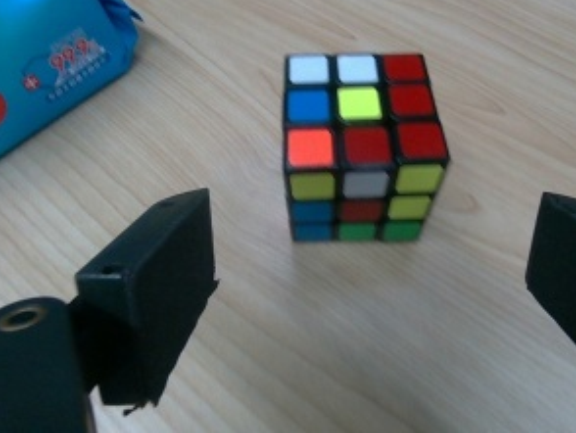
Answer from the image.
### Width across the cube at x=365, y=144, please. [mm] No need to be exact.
53 mm

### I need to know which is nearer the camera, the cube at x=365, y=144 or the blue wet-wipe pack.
The cube

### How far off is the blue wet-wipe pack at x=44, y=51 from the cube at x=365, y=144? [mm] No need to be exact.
159 mm

